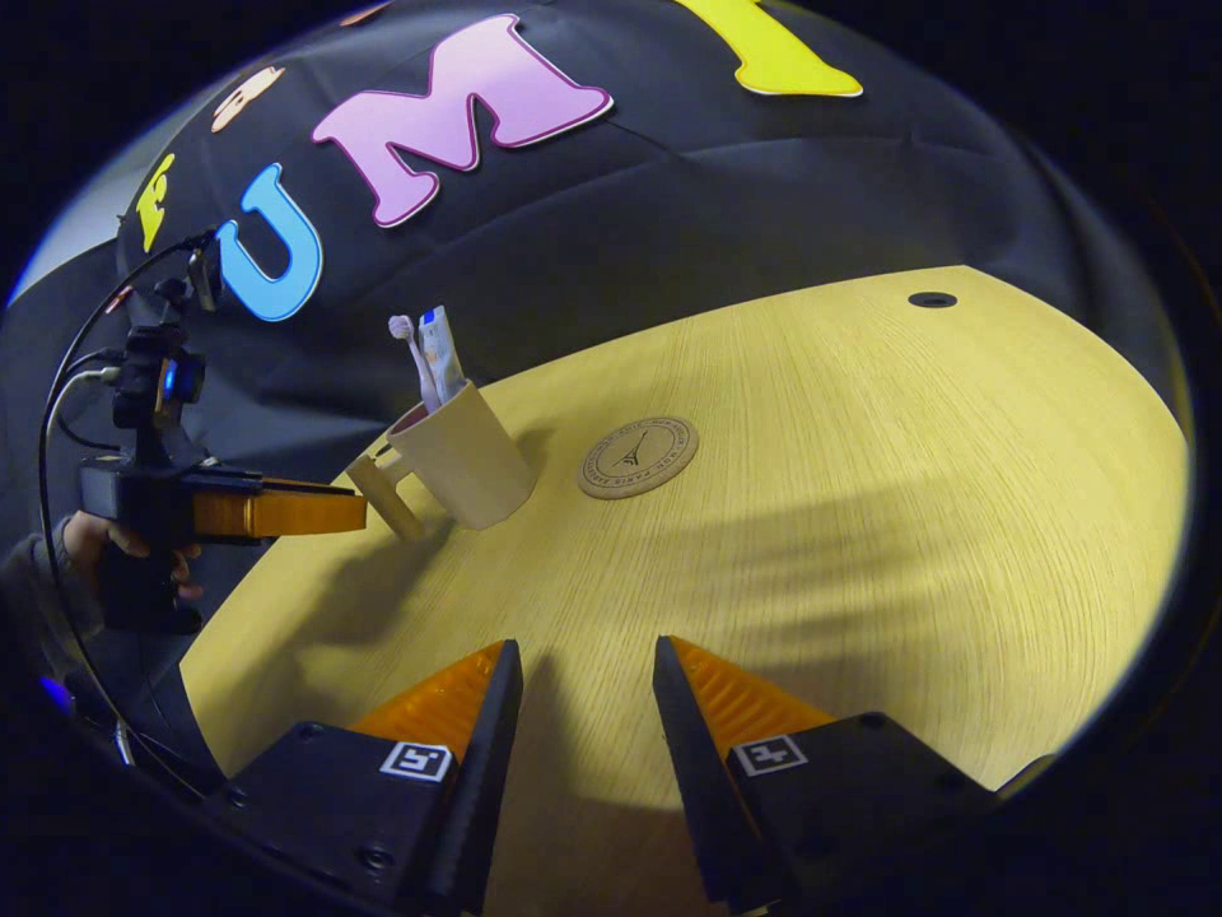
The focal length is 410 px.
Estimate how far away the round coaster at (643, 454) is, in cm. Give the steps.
True span: about 9.5 cm
Opposite edges: (581, 486), (694, 429)
Span in the image = sqrt((694 - 581)^2 + (486 - 429)^2) = 127 px
Distance = focal length * true span / span in the image = 410 * 9.5 / 127 = 30.7 cm
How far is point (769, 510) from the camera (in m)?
0.194
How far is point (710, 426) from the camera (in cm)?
28.4
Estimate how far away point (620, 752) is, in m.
0.125
